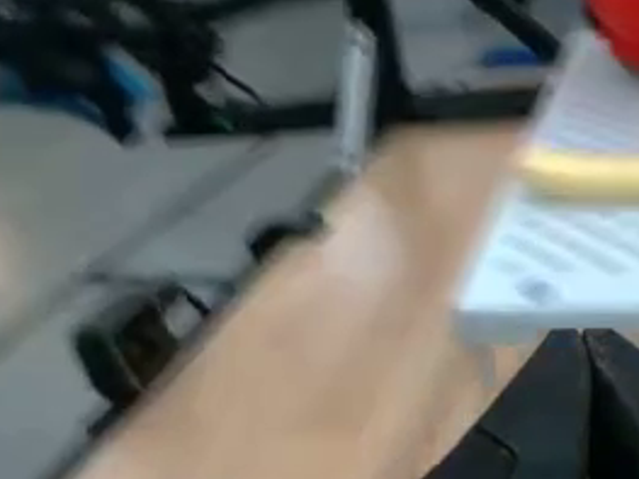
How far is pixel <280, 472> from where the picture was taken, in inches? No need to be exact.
Around 16 inches
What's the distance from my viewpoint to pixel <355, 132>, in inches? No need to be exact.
Around 31 inches
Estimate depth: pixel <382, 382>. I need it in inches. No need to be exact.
Around 17 inches
